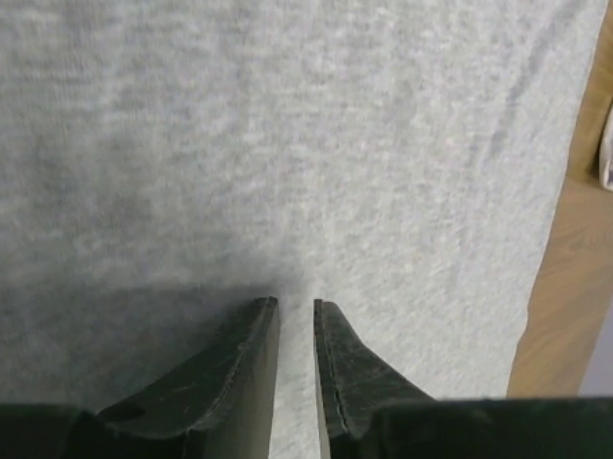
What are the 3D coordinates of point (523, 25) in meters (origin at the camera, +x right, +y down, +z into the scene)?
(0.090, -0.084, 0.223)

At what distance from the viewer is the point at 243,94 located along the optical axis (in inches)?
4.87

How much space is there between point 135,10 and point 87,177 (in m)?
0.032

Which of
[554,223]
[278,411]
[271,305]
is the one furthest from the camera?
[554,223]

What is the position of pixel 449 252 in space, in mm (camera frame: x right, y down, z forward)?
(62, 10, 234)

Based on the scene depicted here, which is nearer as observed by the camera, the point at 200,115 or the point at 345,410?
the point at 345,410

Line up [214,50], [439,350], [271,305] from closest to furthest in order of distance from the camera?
[214,50]
[271,305]
[439,350]

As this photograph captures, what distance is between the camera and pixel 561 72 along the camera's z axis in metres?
0.272

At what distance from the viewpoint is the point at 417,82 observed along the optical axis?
17.5cm

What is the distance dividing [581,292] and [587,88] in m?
0.235

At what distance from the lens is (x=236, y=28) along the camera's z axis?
4.60 inches

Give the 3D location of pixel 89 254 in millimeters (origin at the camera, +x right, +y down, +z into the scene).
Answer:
(-43, 5, 106)

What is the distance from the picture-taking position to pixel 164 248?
120 millimetres

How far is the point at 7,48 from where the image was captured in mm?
86

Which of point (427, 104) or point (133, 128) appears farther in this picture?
point (427, 104)

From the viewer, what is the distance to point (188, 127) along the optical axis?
11.5 centimetres

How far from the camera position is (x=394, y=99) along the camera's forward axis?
0.169 m

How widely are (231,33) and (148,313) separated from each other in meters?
0.064

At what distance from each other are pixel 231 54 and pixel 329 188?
0.052 m

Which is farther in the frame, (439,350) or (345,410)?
(439,350)

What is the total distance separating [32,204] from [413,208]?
5.32 inches

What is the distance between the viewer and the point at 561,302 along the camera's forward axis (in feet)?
1.419

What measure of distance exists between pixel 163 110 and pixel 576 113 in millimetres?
276
